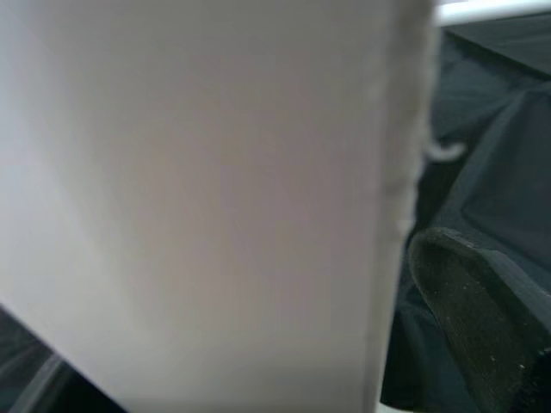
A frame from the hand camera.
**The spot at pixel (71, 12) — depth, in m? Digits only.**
0.04

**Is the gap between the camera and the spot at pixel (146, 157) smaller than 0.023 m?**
no

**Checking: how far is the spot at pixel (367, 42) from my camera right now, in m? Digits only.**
0.05

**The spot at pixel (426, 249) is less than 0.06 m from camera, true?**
no

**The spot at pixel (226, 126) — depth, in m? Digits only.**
0.05

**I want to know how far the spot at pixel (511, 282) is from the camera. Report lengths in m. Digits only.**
0.06

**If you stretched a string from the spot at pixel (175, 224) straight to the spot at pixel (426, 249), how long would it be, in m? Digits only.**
0.06

